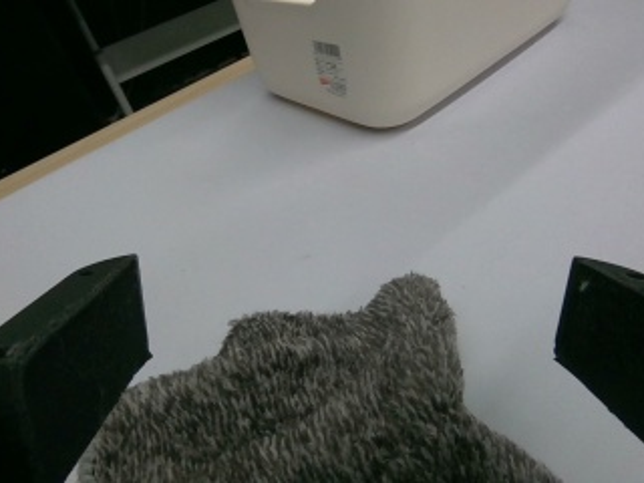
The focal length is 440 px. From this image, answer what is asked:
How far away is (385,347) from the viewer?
15.1 centimetres

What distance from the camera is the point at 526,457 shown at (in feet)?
0.411

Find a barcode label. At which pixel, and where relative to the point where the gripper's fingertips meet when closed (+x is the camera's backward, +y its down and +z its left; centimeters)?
(331, 67), offset (-17.9, -12.4, 0.1)

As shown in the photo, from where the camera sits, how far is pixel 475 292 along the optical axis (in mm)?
199

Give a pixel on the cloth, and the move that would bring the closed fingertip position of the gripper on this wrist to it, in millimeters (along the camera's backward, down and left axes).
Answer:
[329,401], offset (-29, 45, 5)

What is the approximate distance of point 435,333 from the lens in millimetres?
152

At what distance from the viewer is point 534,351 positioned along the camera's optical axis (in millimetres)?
174

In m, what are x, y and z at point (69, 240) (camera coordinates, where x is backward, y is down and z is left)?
(-0.296, -0.001, 0.174)

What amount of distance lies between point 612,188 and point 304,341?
181 mm

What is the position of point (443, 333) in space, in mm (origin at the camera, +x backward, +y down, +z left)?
(-154, 32, -43)

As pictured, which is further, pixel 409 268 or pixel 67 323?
pixel 409 268

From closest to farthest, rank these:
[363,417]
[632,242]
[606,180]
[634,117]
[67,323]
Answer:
[67,323], [363,417], [632,242], [606,180], [634,117]

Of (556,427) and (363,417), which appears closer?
(363,417)

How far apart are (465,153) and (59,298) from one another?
249 mm

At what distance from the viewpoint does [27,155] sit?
1.452 m

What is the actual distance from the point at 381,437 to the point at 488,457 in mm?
29

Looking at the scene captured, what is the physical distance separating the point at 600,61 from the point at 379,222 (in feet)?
0.717

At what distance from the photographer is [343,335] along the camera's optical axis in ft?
0.582

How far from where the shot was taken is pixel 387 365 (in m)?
0.142
